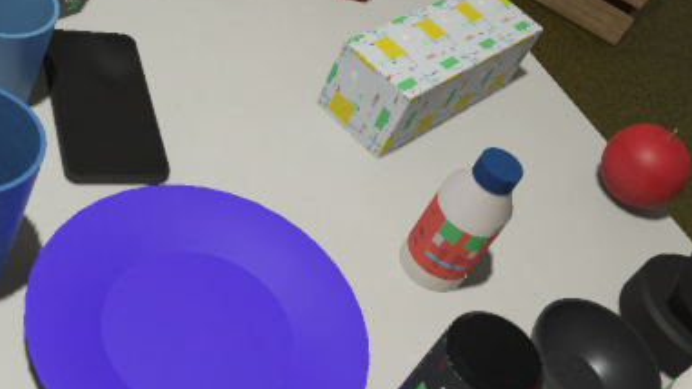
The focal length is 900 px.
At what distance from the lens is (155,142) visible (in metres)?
0.626

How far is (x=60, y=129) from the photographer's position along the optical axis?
0.602 m

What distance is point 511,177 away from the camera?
0.580 metres

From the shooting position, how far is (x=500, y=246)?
69.8 cm

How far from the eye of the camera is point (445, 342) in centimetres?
44.0

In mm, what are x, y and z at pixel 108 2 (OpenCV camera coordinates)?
(-191, -154, 719)

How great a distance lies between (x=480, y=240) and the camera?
23.71 inches

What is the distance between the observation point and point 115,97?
2.102ft

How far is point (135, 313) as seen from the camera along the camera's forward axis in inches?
21.00

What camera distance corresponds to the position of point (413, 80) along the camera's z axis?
0.684 metres
